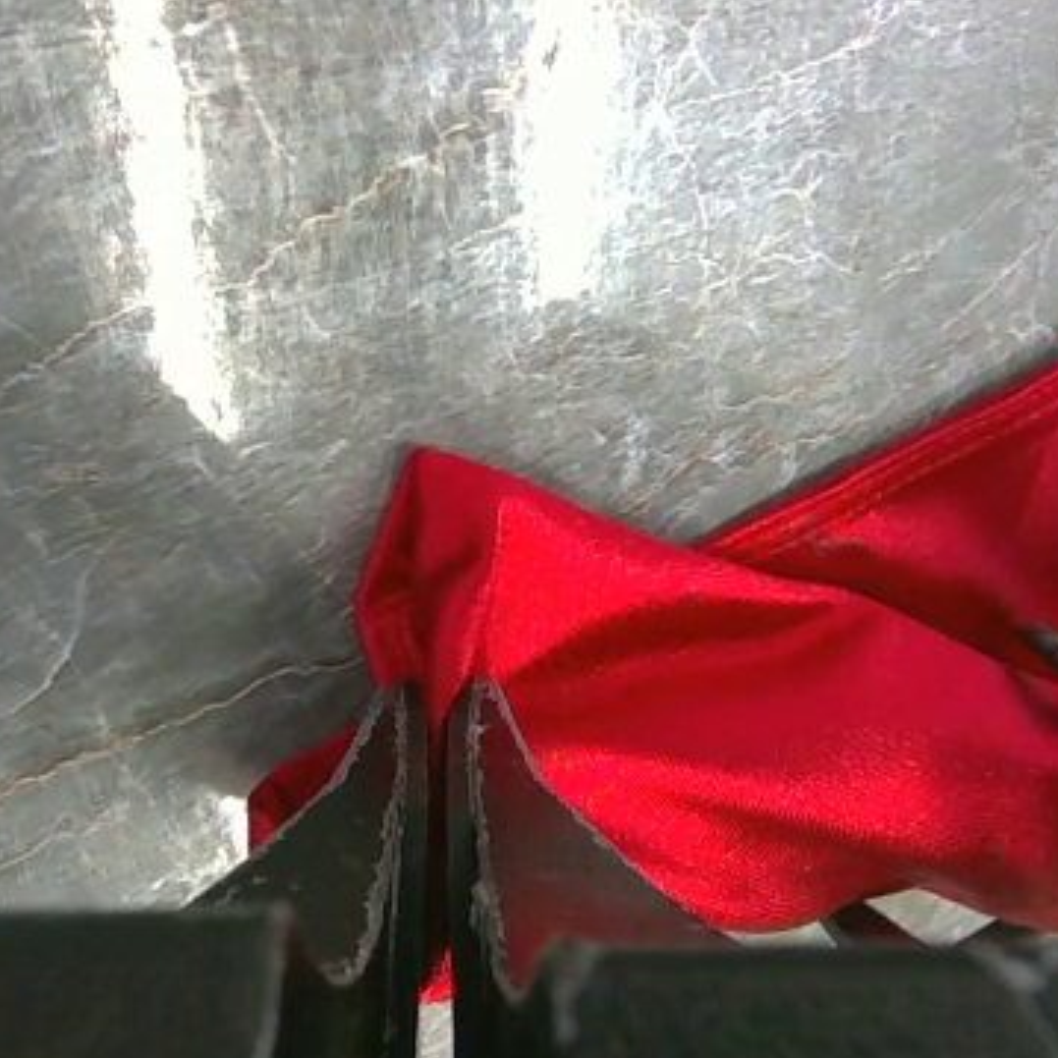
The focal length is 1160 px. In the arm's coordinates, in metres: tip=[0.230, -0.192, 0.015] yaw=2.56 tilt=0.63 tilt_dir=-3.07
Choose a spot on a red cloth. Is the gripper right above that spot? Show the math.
Red cloth: pixel (803, 714)
Spot straight below the gripper: (405, 670)
Gap right in the picture ≈ 0.066 m
Gap up in the picture ≈ -0.025 m
Picture right, in the arm's axes = (cos(yaw), sin(yaw)) = (cos(2.56), sin(2.56)) = (-0.836, 0.549)
Picture up, in the arm's axes = (-sin(yaw), cos(yaw)) = (-0.549, -0.836)
Move = gap right × picture right + gap up × picture up = 0.066 × (-0.836, 0.549) + (-0.025) × (-0.549, -0.836) = (-0.041, 0.057) m
Goal = tip + move = (0.230, -0.192) + (-0.041, 0.057) = (0.189, -0.135) m
Distance to move = √((-0.041)² + 0.057²) = 0.070 m
Lined up (within 0.02 m)? 0.070 ≥ 0.02, so no
